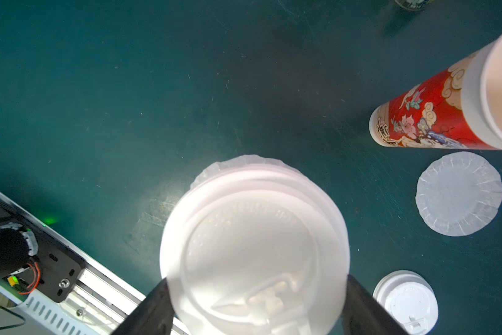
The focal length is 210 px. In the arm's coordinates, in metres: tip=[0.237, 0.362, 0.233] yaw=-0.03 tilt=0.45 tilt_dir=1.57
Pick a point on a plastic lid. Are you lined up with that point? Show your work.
Plastic lid: pixel (458, 198)
Going straight down, the gripper lands at: (253, 294)
Gap right in the image ≈ 0.308 m
Gap up in the image ≈ 0.022 m
Image right, in the arm's axes = (cos(yaw), sin(yaw)) = (cos(-0.03), sin(-0.03)) = (1.000, -0.030)
Image up, in the arm's axes = (-sin(yaw), cos(yaw)) = (0.030, 1.000)
Move = gap right × image right + gap up × image up = 0.308 × (1.000, -0.030) + 0.022 × (0.030, 1.000) = (0.309, 0.013) m
Target = tip + move = (0.237, 0.362) + (0.309, 0.013) = (0.546, 0.375) m
Distance to move = √(0.309² + 0.013²) = 0.309 m
Lined up (within 0.02 m)? 0.309 ≥ 0.02, so no
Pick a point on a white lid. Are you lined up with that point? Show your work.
White lid: pixel (403, 293)
Going straight down, the gripper lands at: (253, 294)
Gap right in the image ≈ 0.223 m
Gap up in the image ≈ -0.110 m
Image right, in the arm's axes = (cos(yaw), sin(yaw)) = (cos(-0.03), sin(-0.03)) = (1.000, -0.030)
Image up, in the arm's axes = (-sin(yaw), cos(yaw)) = (0.030, 1.000)
Move = gap right × image right + gap up × image up = 0.223 × (1.000, -0.030) + (-0.110) × (0.030, 1.000) = (0.220, -0.117) m
Target = tip + move = (0.237, 0.362) + (0.220, -0.117) = (0.457, 0.245) m
Distance to move = √(0.220² + (-0.117)²) = 0.249 m
Lined up (within 0.02 m)? 0.249 ≥ 0.02, so no
